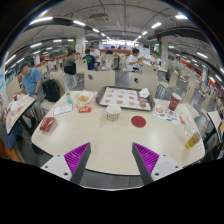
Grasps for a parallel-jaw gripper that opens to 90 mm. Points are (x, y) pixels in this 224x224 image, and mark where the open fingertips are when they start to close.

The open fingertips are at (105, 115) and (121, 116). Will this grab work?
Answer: Yes

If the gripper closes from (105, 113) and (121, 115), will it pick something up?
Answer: Yes

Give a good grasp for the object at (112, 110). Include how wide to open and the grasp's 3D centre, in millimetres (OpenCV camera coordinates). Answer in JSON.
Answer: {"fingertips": [[105, 113], [121, 114]], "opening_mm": 90, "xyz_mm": [5, 14, 488]}

